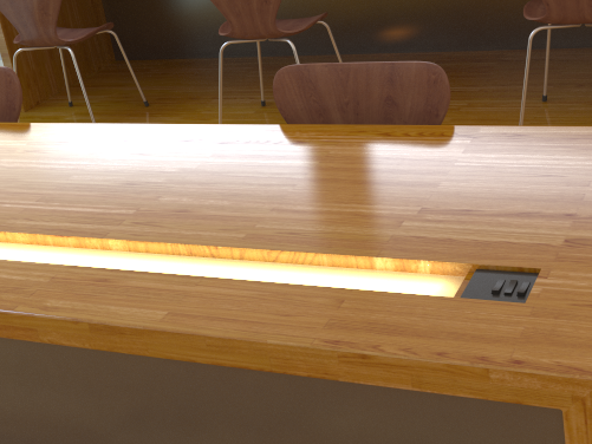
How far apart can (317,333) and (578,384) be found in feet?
1.11

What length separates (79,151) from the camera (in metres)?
2.18

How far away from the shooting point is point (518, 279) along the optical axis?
1425mm

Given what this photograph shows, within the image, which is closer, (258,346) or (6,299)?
(258,346)

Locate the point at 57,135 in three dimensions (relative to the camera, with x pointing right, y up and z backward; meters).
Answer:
(-0.53, 0.19, -2.31)

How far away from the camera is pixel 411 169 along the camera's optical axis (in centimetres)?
181

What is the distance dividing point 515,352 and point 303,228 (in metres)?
0.50

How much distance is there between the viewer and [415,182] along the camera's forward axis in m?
1.76

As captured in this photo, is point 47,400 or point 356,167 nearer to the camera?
point 47,400

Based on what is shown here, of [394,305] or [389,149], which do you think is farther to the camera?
[389,149]

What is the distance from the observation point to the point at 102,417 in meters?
1.60

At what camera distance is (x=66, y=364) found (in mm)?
1586

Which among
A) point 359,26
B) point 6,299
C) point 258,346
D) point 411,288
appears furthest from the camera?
point 359,26

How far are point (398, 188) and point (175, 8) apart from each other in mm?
3416

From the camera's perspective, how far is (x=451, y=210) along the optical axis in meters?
1.64

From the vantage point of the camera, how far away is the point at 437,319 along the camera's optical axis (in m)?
1.36

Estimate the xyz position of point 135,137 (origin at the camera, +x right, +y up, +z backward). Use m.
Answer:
(-0.34, 0.18, -2.20)

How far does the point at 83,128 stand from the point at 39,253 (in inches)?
23.0

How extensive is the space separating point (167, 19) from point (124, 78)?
36cm

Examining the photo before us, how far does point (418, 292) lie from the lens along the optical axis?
1470 mm

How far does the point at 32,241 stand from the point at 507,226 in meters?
0.82

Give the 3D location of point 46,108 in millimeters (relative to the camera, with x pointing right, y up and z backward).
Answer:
(-1117, 511, -4661)

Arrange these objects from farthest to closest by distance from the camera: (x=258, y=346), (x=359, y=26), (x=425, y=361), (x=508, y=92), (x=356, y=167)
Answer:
(x=359, y=26) > (x=508, y=92) > (x=356, y=167) > (x=258, y=346) > (x=425, y=361)
